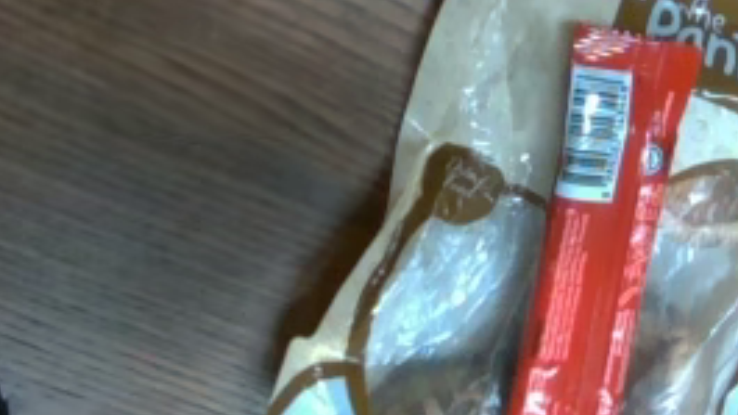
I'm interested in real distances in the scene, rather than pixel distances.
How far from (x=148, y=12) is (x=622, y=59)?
122 millimetres

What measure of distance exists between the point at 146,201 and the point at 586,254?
0.12m

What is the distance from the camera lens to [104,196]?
255 millimetres

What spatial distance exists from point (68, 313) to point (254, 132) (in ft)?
0.24

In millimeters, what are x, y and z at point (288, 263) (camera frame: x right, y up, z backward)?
(-22, -15, -263)

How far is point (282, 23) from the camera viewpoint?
0.788 ft

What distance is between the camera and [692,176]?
22.9 cm

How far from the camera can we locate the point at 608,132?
21.6 cm

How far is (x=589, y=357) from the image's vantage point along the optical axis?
233 mm

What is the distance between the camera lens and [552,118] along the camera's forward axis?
0.23m

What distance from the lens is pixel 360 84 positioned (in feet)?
0.81

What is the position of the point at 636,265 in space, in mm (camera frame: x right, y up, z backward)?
(68, -15, -226)

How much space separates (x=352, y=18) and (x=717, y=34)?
96mm

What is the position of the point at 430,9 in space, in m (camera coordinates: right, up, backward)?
(0.017, 0.053, -0.240)

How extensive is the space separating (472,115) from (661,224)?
0.189 feet

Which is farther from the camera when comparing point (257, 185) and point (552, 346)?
point (257, 185)

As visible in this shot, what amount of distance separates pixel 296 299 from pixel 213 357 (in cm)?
2.9

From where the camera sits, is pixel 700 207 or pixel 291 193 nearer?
pixel 700 207

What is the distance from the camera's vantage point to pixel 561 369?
0.23 metres

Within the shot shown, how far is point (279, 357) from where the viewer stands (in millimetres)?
272

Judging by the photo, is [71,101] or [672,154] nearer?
[672,154]
